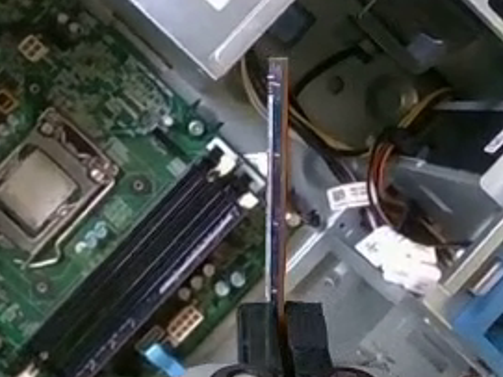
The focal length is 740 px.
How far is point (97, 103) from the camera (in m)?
0.391
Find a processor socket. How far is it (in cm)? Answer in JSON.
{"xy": [58, 173], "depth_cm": 38.6}
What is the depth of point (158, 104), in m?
0.394
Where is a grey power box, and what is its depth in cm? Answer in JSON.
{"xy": [487, 151], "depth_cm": 27.6}
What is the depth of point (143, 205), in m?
0.394
